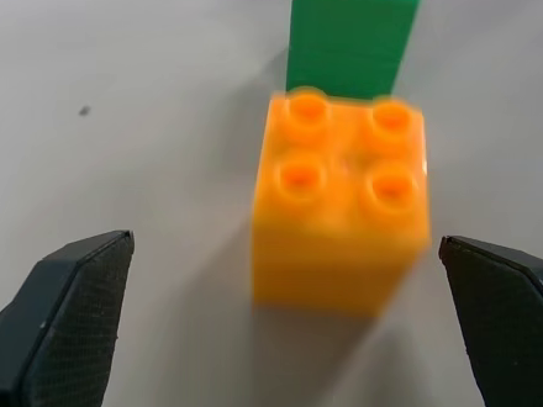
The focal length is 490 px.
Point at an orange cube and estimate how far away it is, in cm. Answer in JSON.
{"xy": [341, 215], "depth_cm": 9.2}
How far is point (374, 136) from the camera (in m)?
0.099
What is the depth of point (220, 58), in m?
0.165
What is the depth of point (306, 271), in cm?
10.2
